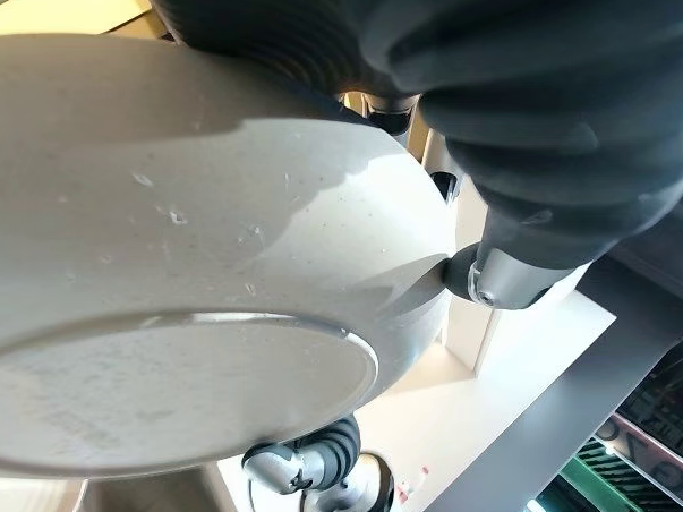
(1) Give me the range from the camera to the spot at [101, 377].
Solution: approx. 9.2 centimetres
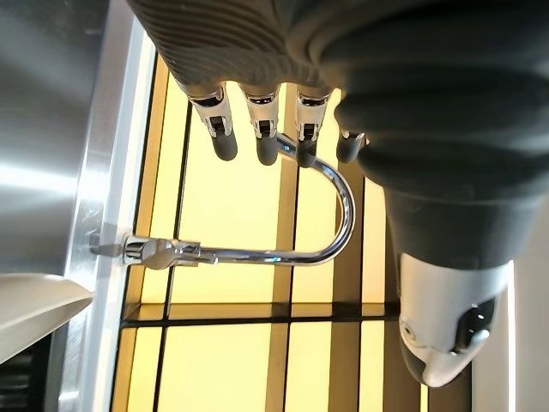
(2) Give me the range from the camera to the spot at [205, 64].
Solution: approx. 7.8 centimetres
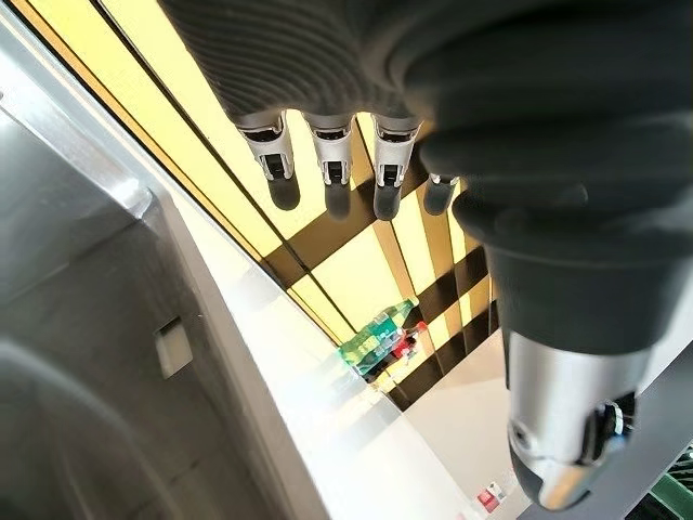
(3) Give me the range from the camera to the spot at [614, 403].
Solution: approx. 6.8 centimetres
